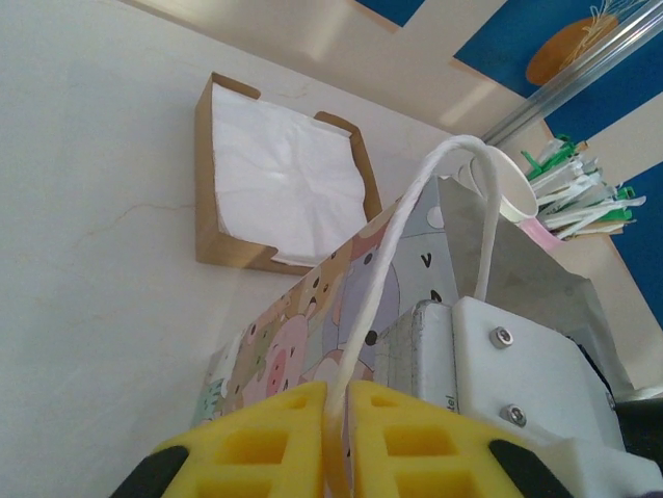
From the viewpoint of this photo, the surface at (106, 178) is 0.374m away.
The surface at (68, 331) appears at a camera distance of 0.301m.
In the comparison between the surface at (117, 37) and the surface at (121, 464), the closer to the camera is the surface at (121, 464).
